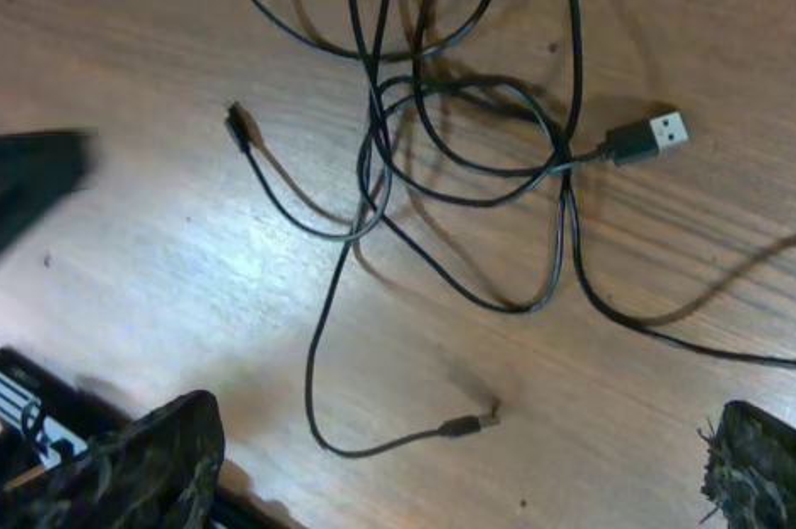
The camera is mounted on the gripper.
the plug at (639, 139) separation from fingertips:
16 cm.
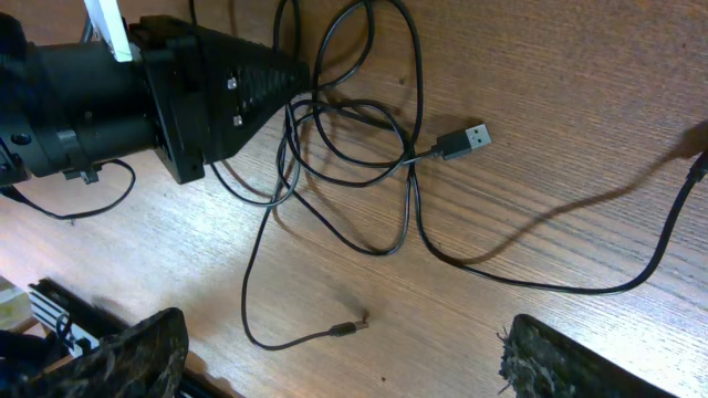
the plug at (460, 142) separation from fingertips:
16 cm.
